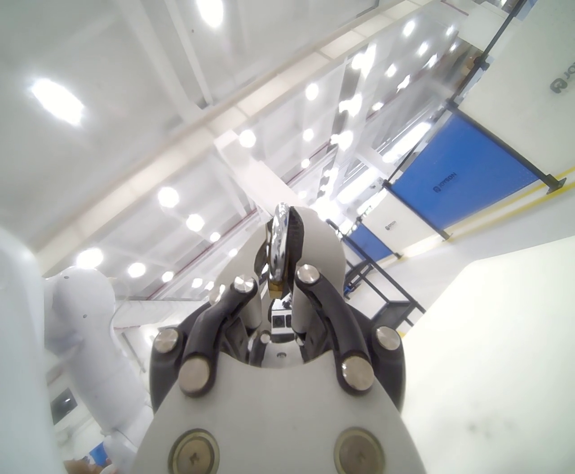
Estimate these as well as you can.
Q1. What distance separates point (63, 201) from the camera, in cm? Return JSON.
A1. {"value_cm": 256.2}

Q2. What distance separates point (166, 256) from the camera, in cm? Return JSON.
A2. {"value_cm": 429.6}

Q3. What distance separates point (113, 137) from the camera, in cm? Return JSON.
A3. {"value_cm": 249.5}

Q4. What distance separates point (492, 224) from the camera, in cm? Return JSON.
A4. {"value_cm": 213.9}

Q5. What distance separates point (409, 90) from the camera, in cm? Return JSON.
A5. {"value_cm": 492.9}

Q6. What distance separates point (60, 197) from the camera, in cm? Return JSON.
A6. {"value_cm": 251.6}

